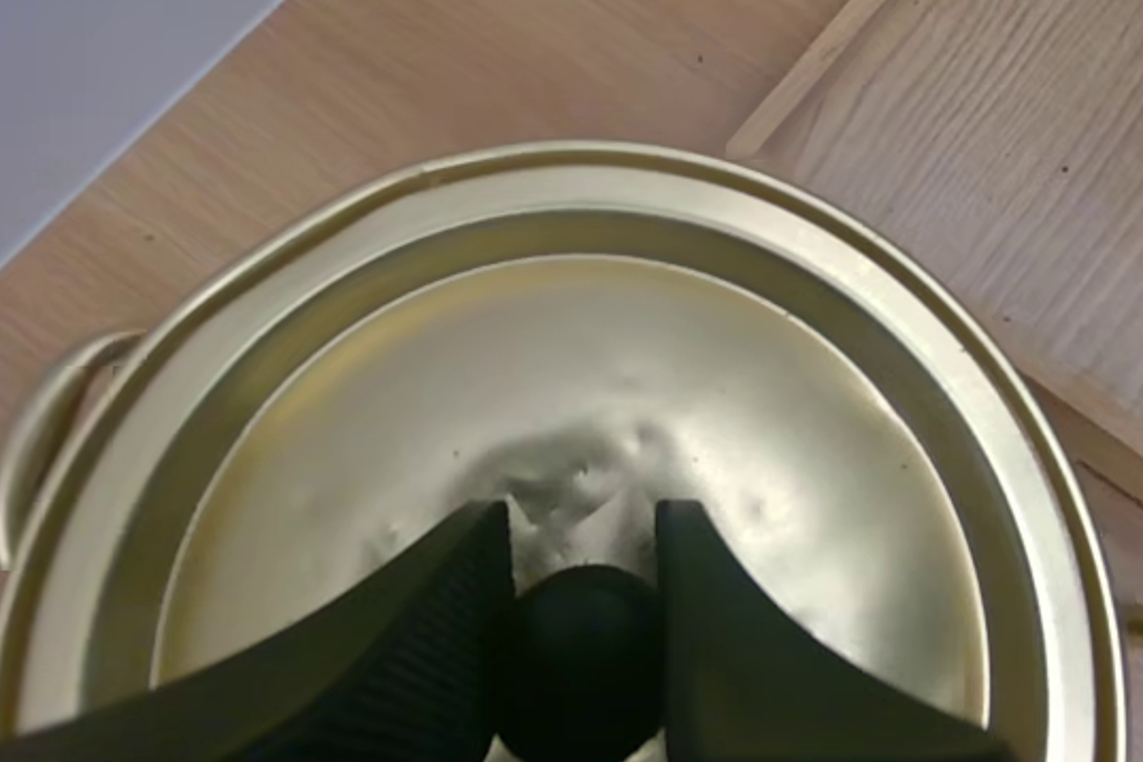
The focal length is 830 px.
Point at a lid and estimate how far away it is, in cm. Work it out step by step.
Location: (580, 333)
Edges: (88, 420), (1084, 512)
Apparent size = √((1084 − 88)² + (512 − 420)²) = 1000 px
True size ≈ 15.6 cm
Depth = focal length × true size / apparent size = 830 × 15.6 / 1000 = 12.9 cm
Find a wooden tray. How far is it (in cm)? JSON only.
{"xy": [1075, 92], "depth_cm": 25.0}
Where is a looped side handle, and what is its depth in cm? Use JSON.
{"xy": [41, 428], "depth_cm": 13.7}
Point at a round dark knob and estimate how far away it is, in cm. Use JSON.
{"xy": [580, 639], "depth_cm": 11.0}
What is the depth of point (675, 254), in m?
0.145
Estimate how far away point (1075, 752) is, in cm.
12.5
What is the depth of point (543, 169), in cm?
14.3
